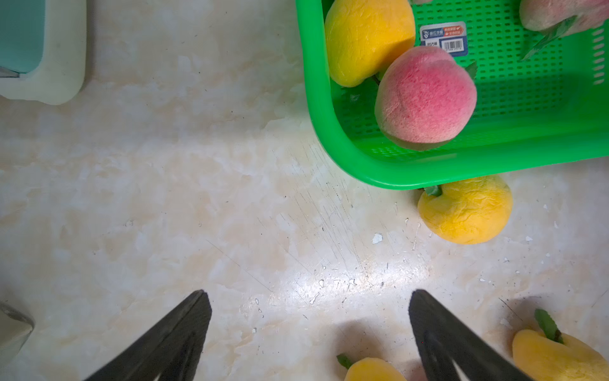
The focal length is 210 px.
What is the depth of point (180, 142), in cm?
21.8
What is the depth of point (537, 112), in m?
0.251
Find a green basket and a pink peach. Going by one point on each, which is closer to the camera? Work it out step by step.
Green basket: at (540, 119), depth ≈ 25.1 cm
Pink peach: at (428, 96), depth ≈ 14.4 cm
Depths: 14.4 < 25.1
Closer to the camera: pink peach
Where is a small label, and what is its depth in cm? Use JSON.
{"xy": [447, 35], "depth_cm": 23.2}
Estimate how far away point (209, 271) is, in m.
0.230
